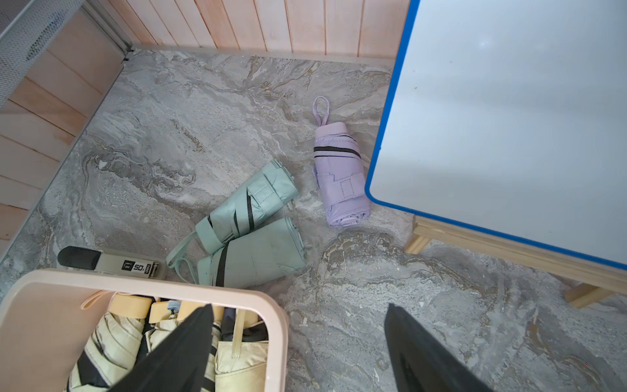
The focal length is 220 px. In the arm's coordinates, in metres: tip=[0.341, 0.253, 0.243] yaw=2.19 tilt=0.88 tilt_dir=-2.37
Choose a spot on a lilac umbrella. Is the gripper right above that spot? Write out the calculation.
Lilac umbrella: pixel (339, 176)
Where the gripper would land: (331, 301)
Error right in the picture ≈ 0.021 m
Error up in the picture ≈ 0.159 m
Picture right, in the arm's axes = (cos(yaw), sin(yaw)) = (cos(2.19), sin(2.19)) = (-0.580, 0.814)
Picture up, in the arm's axes = (-sin(yaw), cos(yaw)) = (-0.814, -0.580)
Move = error right × picture right + error up × picture up = 0.021 × (-0.580, 0.814) + 0.159 × (-0.814, -0.580) = (-0.142, -0.075) m
Target = tip + move = (0.341, 0.253) + (-0.142, -0.075) = (0.199, 0.178) m
Length of the move = √((-0.142)² + (-0.075)²) = 0.161 m
Lined up (within 0.02 m)? 0.161 ≥ 0.02, so no
